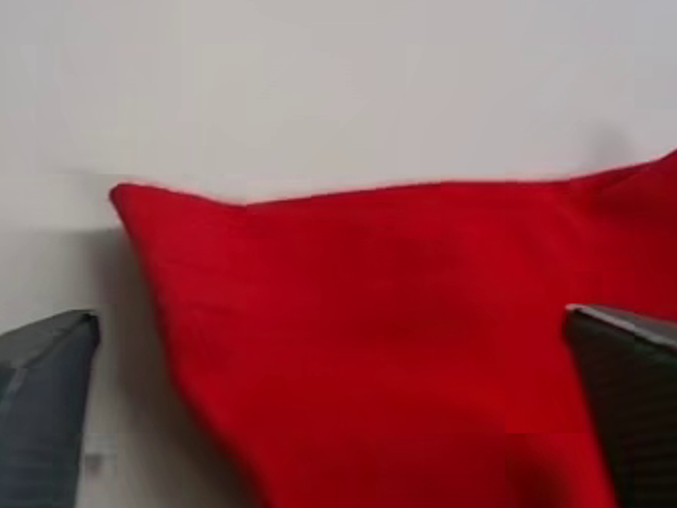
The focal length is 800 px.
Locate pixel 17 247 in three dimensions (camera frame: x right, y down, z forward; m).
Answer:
(-0.043, -0.001, 0.102)

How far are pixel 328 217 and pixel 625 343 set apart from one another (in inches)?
1.83

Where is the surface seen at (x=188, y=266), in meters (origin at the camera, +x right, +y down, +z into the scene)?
(-0.019, 0.002, 0.100)

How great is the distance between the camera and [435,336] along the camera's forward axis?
11.2 cm

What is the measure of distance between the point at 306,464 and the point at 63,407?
2.8cm

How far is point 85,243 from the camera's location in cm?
10.7

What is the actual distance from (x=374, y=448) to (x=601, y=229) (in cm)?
6.6

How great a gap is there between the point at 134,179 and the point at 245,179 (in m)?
0.02

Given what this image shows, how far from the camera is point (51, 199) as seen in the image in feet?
0.35

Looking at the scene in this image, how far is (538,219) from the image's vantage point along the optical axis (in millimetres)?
137

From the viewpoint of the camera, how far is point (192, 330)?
0.10 metres

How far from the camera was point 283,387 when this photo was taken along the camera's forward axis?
0.10 meters

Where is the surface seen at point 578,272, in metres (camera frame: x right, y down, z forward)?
(0.038, 0.003, 0.133)

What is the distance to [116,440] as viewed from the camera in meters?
0.10

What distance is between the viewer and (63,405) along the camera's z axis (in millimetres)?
78

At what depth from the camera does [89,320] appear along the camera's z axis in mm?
93

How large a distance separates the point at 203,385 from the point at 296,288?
21 mm
